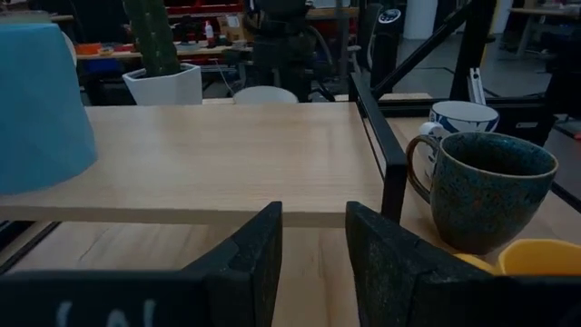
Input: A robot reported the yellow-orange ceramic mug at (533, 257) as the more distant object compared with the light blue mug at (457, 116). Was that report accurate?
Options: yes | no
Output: no
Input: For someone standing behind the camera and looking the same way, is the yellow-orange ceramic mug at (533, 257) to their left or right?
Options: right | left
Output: right
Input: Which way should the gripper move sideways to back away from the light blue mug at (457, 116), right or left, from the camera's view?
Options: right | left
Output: left
